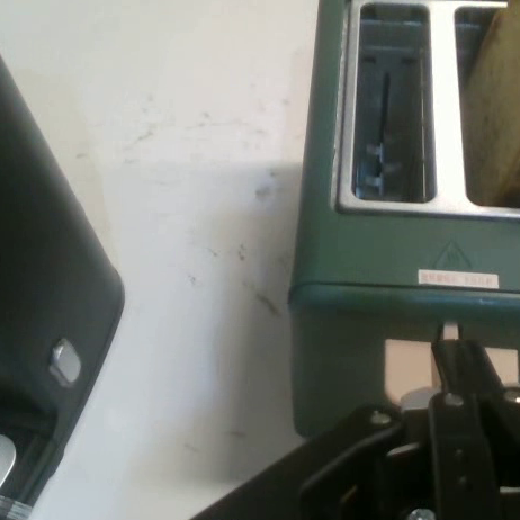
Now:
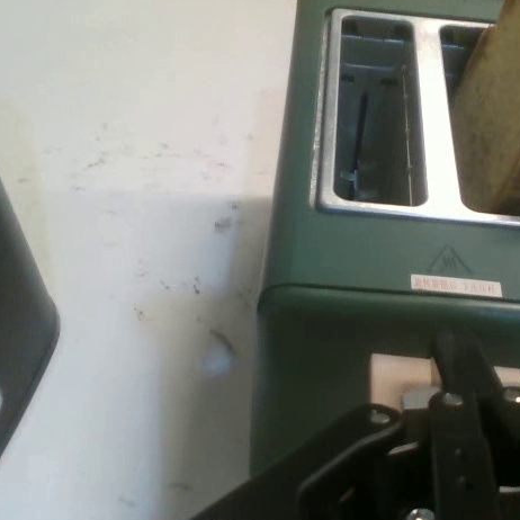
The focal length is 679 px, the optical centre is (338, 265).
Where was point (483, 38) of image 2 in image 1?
[496, 20]
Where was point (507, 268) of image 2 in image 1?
[504, 261]
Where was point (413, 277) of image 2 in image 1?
[420, 272]
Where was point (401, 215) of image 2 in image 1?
[411, 212]
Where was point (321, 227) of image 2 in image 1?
[340, 228]
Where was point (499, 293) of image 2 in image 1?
[496, 284]
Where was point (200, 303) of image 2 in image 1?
[245, 268]
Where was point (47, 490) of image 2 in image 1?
[124, 438]
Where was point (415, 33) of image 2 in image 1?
[431, 17]
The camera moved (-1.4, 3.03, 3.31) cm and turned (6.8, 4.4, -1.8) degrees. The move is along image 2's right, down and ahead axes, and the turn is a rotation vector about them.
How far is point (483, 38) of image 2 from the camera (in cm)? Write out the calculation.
Same point in image 1: (496, 20)
Lens distortion: small
With the camera's turn undone = (496, 20) rotated by (-6.8, -4.4, 1.8) degrees = (443, 115)
Disparity in y = 115 - 38 = 77 px
Pixels from centre = 115 - 265 = -150 px
Depth = (focal length * move down - pixels from centre * move ahead) / disparity = (679 * 3.03 - (-150) * 3.31) / 77 = (2057.37 - (-496.5)) / 77 = 2553.87 / 77 = 33.2 cm
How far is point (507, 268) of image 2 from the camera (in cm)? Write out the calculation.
Same point in image 1: (504, 261)
Lens distortion: small
With the camera's turn undone = (504, 261) rotated by (-6.8, -4.4, 1.8) degrees = (449, 346)
Disparity in y = 346 - 268 = 78 px
Pixels from centre = 346 - 265 = 81 px
Depth = (focal length * move down - pixels from centre * move ahead) / disparity = (679 * 3.03 - 81 * 3.31) / 78 = (2057.37 - 268.11) / 78 = 1789.26 / 78 = 22.9 cm
